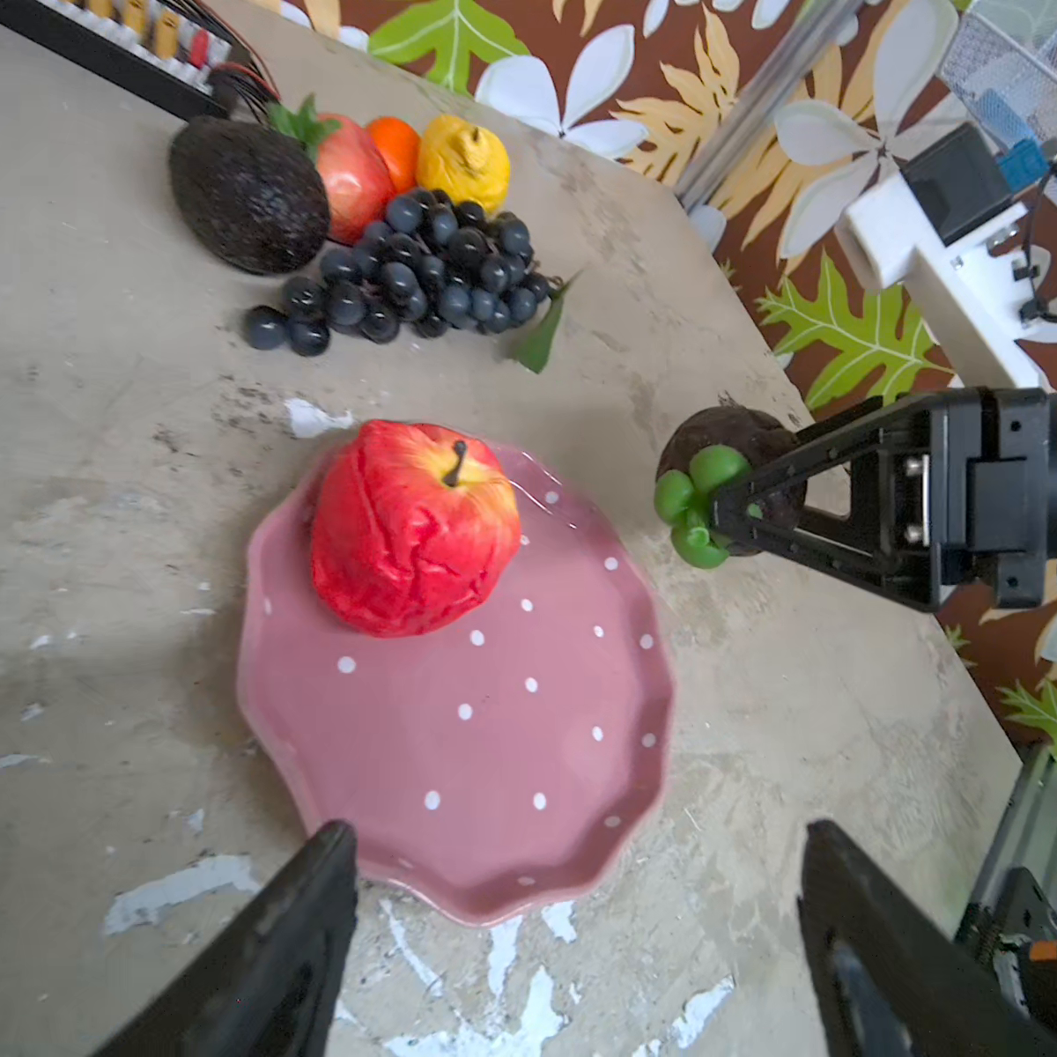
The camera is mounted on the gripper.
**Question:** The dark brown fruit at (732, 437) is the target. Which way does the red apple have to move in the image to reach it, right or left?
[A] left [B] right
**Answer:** B

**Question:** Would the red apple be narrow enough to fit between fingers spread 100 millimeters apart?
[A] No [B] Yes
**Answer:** B

